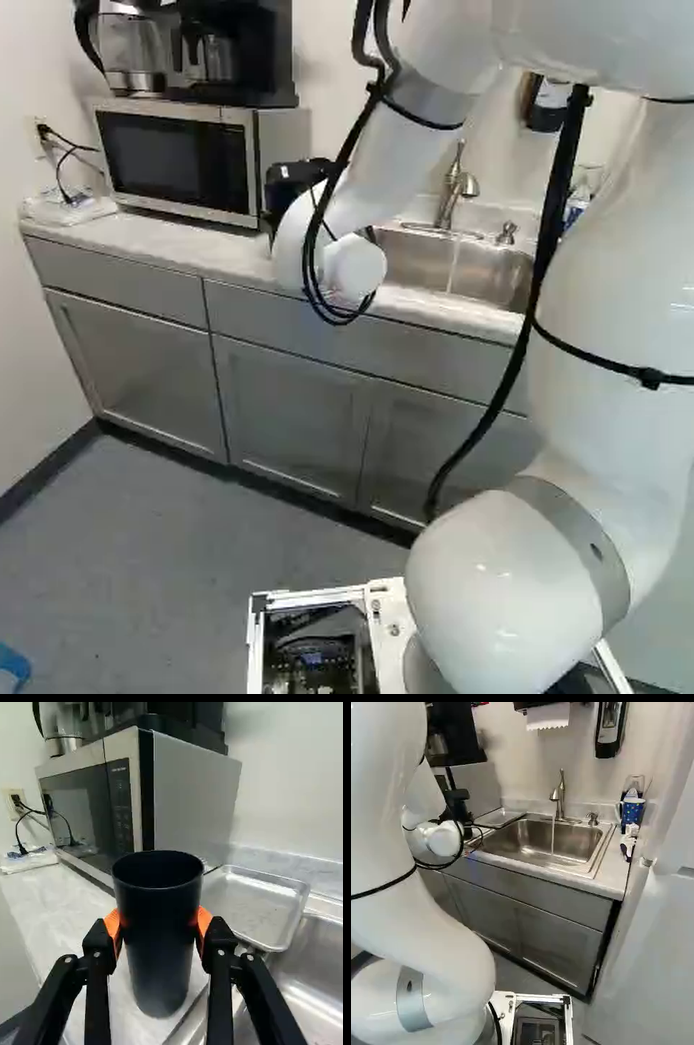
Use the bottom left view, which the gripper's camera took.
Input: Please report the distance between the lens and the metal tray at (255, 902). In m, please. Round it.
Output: Around 0.45 metres
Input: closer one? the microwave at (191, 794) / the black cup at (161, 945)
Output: The black cup
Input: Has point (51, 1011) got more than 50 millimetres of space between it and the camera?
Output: Yes
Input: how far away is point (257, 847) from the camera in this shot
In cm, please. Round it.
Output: Around 58 centimetres
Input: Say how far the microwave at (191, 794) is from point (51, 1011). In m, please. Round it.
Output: Around 0.37 metres
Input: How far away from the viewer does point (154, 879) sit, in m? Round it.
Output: Around 0.18 metres
